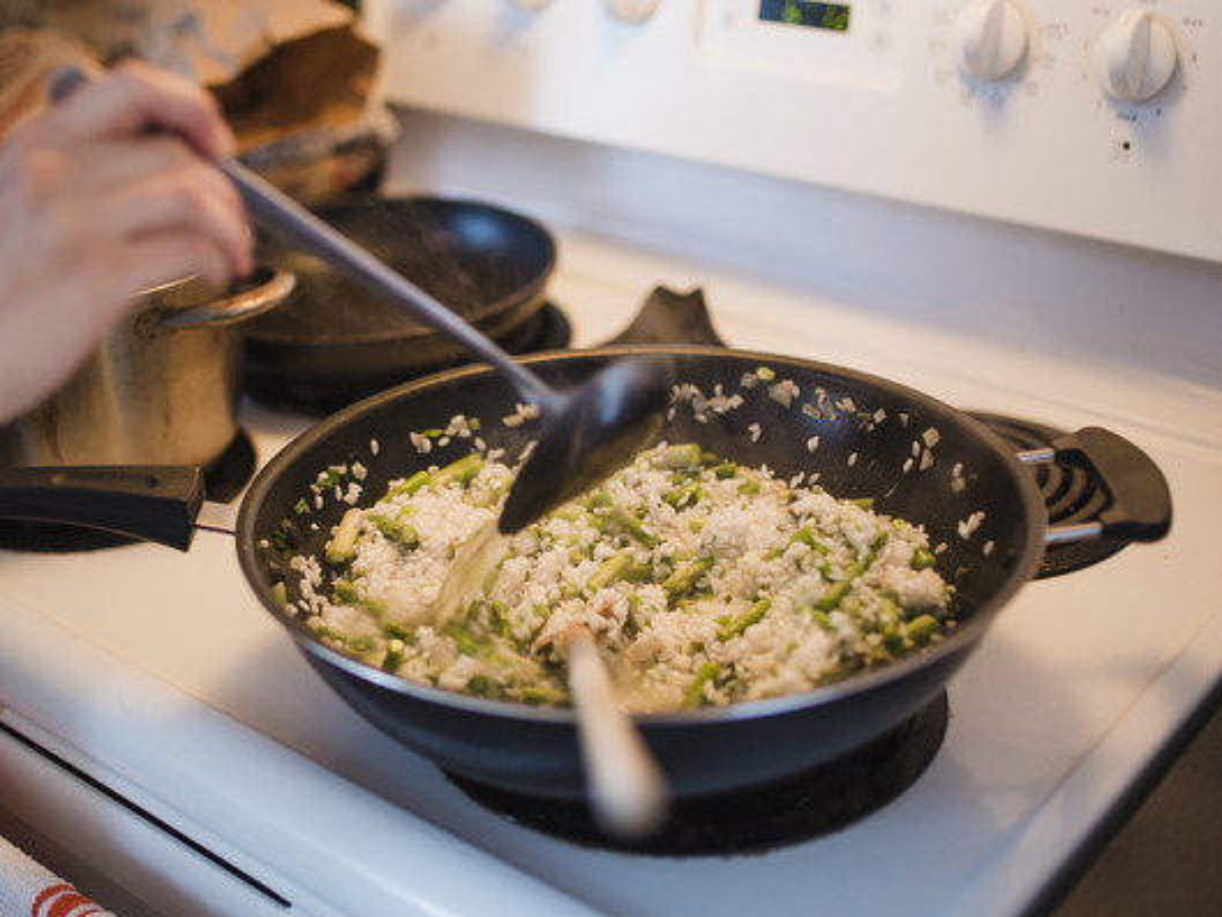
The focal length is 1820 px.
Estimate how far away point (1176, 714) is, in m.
0.742
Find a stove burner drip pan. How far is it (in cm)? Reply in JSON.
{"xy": [756, 804], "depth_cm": 70.6}
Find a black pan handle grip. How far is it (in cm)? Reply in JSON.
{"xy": [26, 500], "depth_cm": 78.2}
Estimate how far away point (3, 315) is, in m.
0.628
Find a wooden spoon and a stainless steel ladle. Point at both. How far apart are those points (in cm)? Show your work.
Wooden spoon: at (613, 749), depth: about 58.8 cm
Stainless steel ladle: at (564, 419), depth: about 73.8 cm
Gap in the image plane: about 11.4 cm
Depth gap = 73.8 - 58.8 = 15.0 cm
Total distance = sqrt(gap in the image plane^2 + depth gap^2) = sqrt(11.4^2 + 15.0^2) = 18.8 cm
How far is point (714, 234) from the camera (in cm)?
116.8
